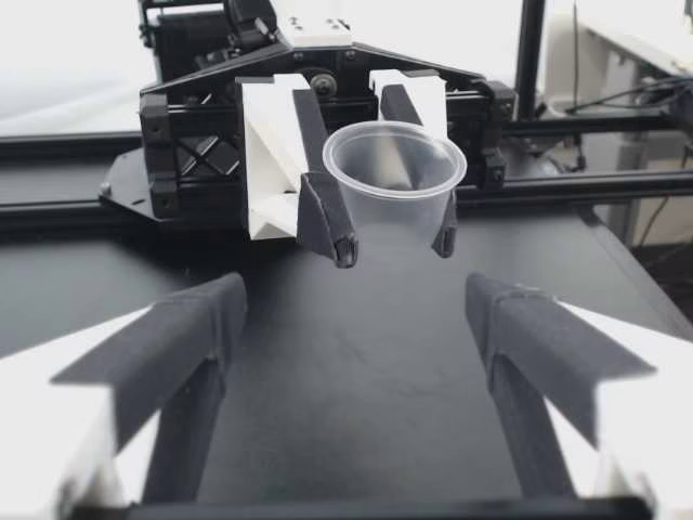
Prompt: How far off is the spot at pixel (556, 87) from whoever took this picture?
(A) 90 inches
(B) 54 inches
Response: (B) 54 inches

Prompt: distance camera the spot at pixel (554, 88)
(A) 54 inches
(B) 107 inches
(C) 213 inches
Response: (A) 54 inches

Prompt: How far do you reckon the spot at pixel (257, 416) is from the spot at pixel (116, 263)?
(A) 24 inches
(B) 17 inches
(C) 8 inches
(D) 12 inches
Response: (C) 8 inches

